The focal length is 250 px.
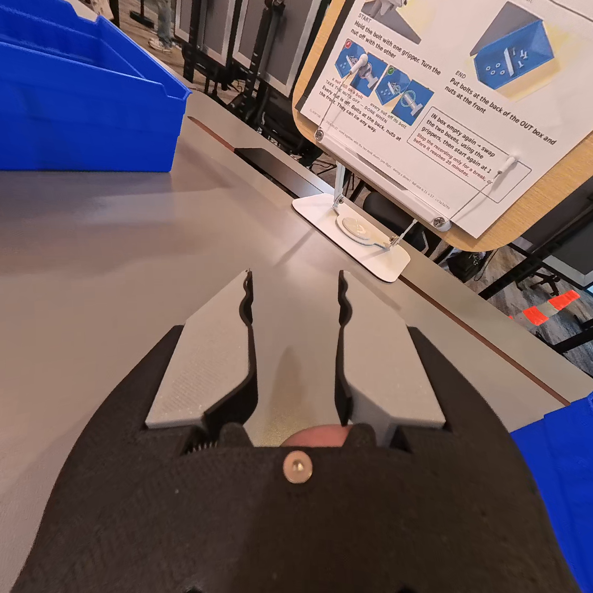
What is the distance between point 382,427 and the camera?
6.4cm

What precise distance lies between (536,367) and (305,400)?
0.46m

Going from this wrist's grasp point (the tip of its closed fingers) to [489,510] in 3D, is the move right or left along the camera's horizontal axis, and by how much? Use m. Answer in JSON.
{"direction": "right", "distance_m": 0.037}

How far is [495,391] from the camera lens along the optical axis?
1.088ft

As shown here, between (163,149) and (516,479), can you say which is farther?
(163,149)

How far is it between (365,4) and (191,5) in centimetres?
89.7

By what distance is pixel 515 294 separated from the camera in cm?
323.1

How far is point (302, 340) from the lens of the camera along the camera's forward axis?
250mm

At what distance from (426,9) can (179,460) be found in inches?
16.65

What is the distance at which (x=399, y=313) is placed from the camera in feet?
1.17

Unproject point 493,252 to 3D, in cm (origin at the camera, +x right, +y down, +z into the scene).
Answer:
(157.2, -34.9, 198.6)

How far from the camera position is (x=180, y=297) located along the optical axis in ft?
0.74

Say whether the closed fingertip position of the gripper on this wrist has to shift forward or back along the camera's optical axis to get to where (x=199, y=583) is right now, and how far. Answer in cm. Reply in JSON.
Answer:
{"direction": "back", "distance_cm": 11.6}

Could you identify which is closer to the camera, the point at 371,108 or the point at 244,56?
the point at 371,108

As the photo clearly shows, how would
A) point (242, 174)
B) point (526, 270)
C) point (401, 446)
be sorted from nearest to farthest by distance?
1. point (401, 446)
2. point (242, 174)
3. point (526, 270)

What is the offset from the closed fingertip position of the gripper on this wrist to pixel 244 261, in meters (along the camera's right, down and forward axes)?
(-0.061, -0.027, 0.139)

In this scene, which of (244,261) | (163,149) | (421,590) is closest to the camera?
(421,590)

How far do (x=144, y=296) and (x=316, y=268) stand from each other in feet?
0.68

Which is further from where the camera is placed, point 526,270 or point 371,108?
point 526,270

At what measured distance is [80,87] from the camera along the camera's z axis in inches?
8.67

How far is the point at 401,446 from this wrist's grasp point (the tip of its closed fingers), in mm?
108

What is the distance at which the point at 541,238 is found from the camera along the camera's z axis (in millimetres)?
585

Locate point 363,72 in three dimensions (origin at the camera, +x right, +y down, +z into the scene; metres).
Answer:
(0.081, -0.271, 0.300)

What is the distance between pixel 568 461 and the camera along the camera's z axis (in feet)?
0.66

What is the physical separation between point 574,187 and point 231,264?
361 mm

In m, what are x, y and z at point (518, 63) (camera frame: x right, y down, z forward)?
(0.215, -0.226, 0.241)

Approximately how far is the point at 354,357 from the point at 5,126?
1.104ft
